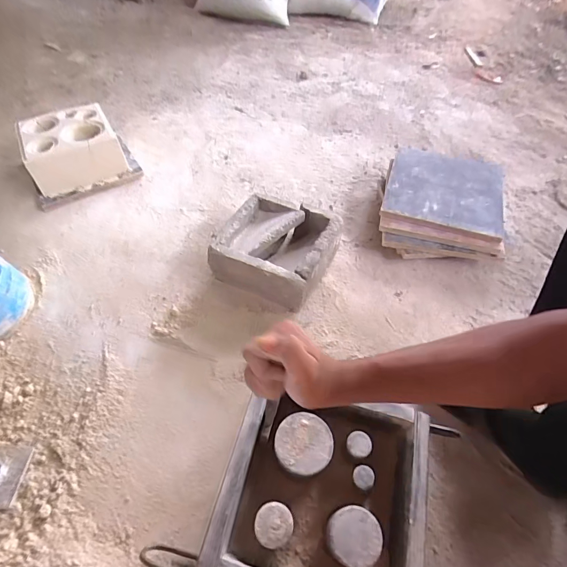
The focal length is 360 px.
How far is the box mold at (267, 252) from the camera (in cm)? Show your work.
Opposite edges: (224, 224), (327, 269)
Physical size ≈ 23.3 cm
Apparent size = √((327 - 224)² + (269 - 224)²) = 112 px
Distance = focal length · physical size / apparent size = 360 · 23.3 / 112 = 74.9 cm
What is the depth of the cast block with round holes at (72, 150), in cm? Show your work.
Opposite edges: (23, 165), (117, 137)
Physical size ≈ 23.6 cm
Apparent size = √((117 - 23)² + (165 - 137)²) = 98 px
Distance = focal length · physical size / apparent size = 360 · 23.6 / 98 = 86.7 cm
